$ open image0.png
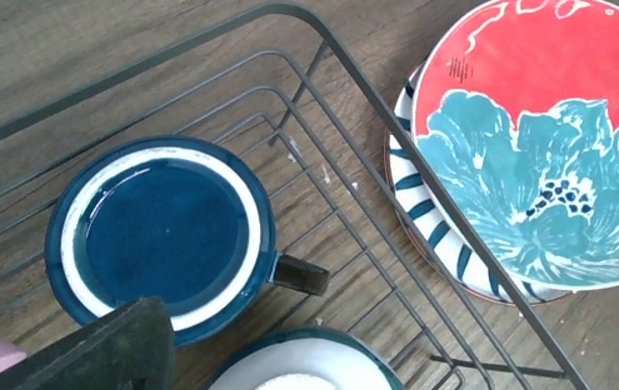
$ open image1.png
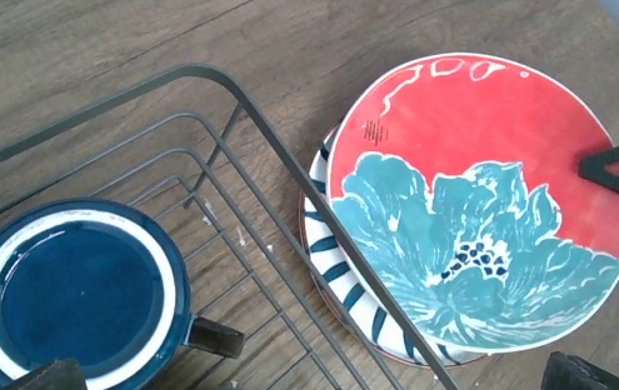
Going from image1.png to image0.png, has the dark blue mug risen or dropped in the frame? Risen
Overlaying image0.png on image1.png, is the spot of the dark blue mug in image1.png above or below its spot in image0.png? Below
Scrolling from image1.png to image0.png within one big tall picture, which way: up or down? Down
